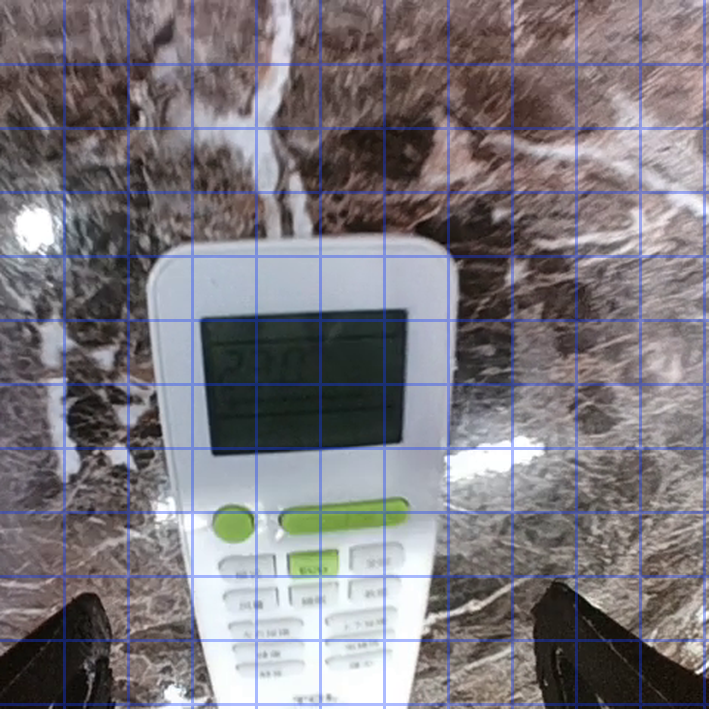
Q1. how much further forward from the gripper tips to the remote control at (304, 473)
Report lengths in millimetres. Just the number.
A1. 16

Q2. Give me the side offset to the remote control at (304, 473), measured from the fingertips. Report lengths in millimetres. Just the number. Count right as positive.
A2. -4

